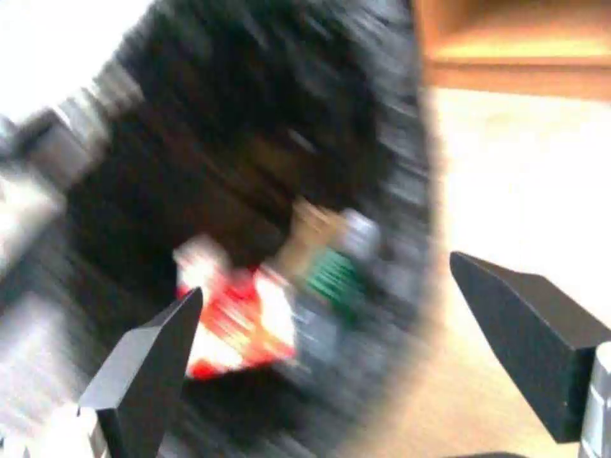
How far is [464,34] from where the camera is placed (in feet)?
2.41

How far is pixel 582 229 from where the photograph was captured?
1.378ft

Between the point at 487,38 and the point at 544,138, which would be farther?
the point at 487,38

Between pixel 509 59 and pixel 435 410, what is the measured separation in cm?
58.2

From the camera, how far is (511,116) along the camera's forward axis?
649 mm

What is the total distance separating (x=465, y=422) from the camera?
1.192ft

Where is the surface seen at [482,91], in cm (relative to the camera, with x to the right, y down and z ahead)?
(42.8, -23.9, 75.1)

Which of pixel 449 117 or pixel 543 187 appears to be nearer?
pixel 543 187

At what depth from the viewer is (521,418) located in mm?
334

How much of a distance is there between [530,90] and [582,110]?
0.390 ft

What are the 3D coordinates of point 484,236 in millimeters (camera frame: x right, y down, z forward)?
(291, 16, 506)

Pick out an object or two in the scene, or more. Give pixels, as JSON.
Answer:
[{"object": "green-labelled bottle", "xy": [335, 276]}]

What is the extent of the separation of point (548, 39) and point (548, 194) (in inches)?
11.67

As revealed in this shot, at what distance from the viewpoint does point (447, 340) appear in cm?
43.8

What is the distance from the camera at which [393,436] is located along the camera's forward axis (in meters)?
0.40

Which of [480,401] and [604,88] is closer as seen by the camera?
[480,401]

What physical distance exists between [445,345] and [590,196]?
26.2cm

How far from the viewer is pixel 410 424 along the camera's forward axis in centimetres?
39.8
